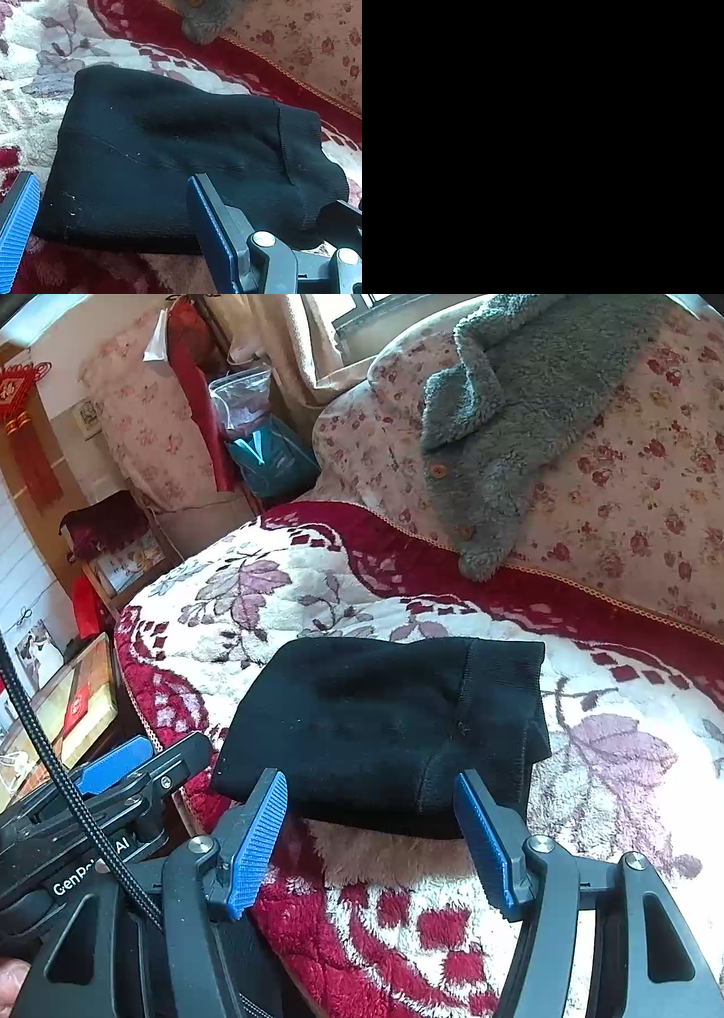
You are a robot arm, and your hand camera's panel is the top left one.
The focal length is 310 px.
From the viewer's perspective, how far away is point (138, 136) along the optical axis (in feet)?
0.749

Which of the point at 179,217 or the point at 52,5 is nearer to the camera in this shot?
the point at 179,217

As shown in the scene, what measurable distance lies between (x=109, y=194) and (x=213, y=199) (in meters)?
0.094

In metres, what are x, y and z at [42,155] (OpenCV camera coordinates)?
(-0.121, 0.009, 0.250)

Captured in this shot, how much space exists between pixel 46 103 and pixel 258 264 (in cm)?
28.7

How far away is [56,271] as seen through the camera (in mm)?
190

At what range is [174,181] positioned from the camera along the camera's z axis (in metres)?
0.212

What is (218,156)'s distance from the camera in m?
0.238

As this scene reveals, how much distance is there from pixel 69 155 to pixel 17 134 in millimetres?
114

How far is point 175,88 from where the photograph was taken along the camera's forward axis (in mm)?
260

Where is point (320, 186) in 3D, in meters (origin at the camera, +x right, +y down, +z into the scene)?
(0.107, 0.032, 0.215)

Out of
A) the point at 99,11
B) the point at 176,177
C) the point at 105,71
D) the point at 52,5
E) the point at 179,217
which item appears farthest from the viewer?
the point at 99,11

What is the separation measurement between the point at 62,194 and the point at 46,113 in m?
0.149

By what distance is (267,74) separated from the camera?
488mm

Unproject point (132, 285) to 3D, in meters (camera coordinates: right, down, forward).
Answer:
(-0.030, 0.098, 0.198)

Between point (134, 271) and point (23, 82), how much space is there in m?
0.254

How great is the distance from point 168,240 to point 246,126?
122mm

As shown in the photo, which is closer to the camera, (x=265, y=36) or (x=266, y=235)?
(x=266, y=235)

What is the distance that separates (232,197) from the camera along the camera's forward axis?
20.2cm

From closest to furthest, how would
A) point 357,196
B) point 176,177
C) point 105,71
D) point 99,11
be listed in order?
point 176,177 → point 105,71 → point 357,196 → point 99,11

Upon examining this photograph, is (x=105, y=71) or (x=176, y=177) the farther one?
(x=105, y=71)

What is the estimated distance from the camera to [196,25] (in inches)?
18.79

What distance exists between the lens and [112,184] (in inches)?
7.39
